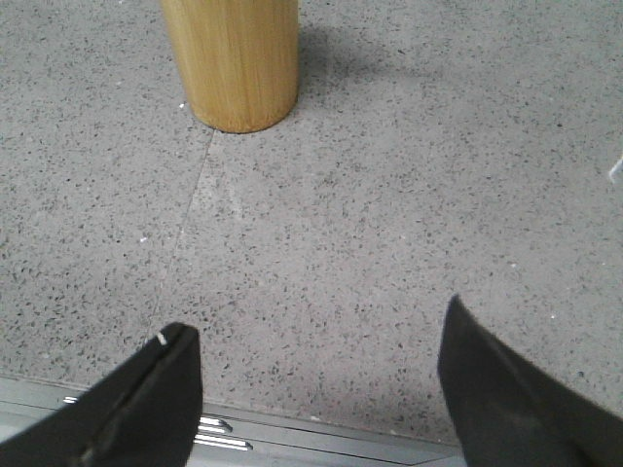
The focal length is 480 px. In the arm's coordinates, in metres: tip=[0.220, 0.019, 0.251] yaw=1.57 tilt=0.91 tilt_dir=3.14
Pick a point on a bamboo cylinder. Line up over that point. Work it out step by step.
Bamboo cylinder: at (235, 46)
Where the gripper would land: (322, 437)
Gap right in the picture ≈ -0.043 m
Gap up in the picture ≈ 0.192 m
Picture right, in the arm's axes = (cos(yaw), sin(yaw)) = (cos(1.57), sin(1.57)) = (0.001, 1.000)
Picture up, in the arm's axes = (-sin(yaw), cos(yaw)) = (-1.000, 0.001)
Move = gap right × picture right + gap up × picture up = -0.043 × (0.001, 1.000) + 0.192 × (-1.000, 0.001) = (-0.192, -0.043) m
Goal = tip + move = (0.220, 0.019) + (-0.192, -0.043) = (0.028, -0.024) m
Length of the move = √((-0.192)² + (-0.043)²) = 0.197 m
Lined up already (within 0.02 m)? 0.197 ≥ 0.02, so no
